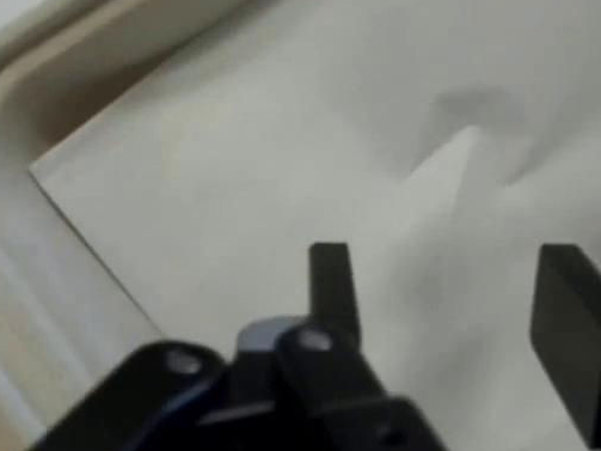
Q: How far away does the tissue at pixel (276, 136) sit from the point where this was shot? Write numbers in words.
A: Nineteen centimetres
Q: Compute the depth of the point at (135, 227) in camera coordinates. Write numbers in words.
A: Eighteen centimetres
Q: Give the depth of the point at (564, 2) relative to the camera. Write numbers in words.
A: Eighteen centimetres
